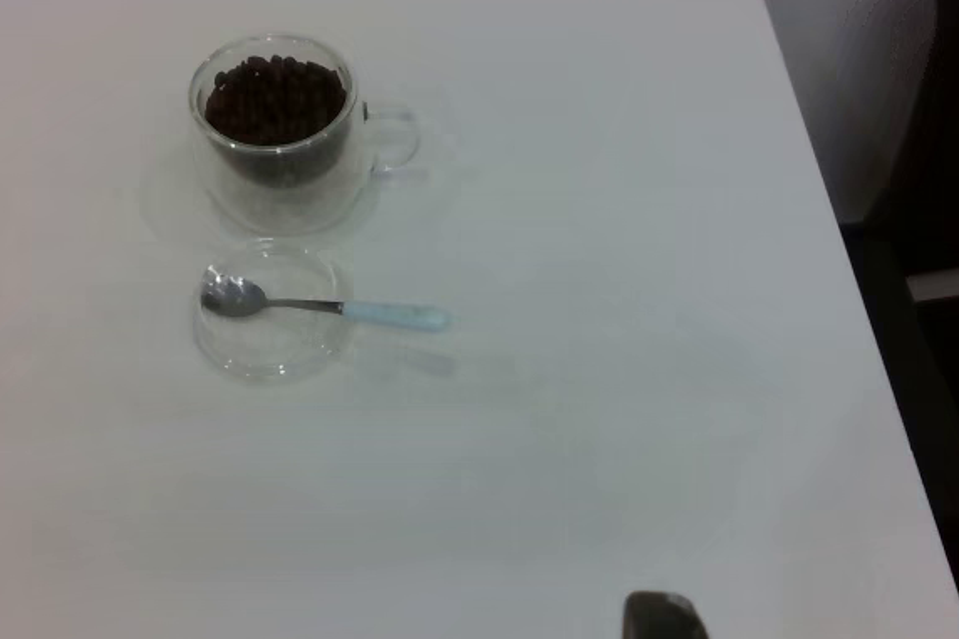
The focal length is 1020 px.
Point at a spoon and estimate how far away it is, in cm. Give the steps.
Pixel: (228, 296)
Endpoints: (201, 294), (448, 317)
Size in the image = √((448 - 201)² + (317 - 294)²) = 248 px
Physical size ≈ 13.6 cm
Distance from the camera = focal length · physical size / size in the image = 1020 · 13.6 / 248 = 55.9 cm
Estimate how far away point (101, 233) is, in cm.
58.3
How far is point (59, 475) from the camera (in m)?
0.51
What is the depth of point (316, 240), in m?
0.58
